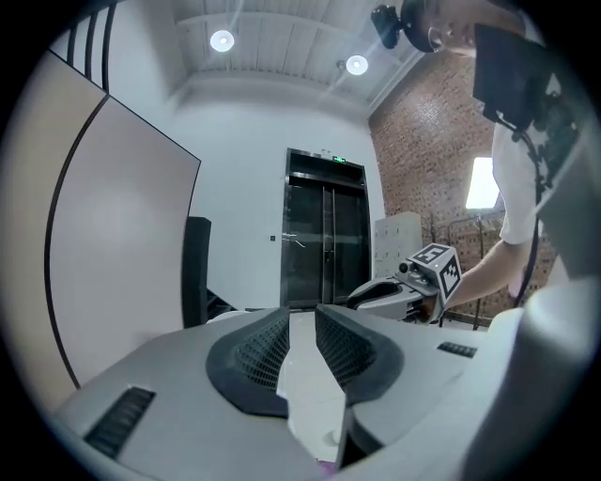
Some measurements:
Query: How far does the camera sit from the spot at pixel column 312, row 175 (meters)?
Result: 2.77 metres
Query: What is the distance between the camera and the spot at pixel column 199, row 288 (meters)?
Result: 0.89 metres
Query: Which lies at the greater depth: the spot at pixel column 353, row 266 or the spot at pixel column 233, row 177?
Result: the spot at pixel column 353, row 266
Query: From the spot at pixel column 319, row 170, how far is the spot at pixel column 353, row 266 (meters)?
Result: 2.25 metres
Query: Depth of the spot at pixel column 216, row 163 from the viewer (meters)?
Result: 2.32 metres
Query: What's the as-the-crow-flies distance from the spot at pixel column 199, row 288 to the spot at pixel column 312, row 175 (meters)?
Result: 2.70 metres
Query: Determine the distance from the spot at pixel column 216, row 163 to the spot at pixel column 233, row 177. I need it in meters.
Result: 0.47 metres
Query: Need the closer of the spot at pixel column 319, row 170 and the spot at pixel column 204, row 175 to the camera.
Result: the spot at pixel column 204, row 175
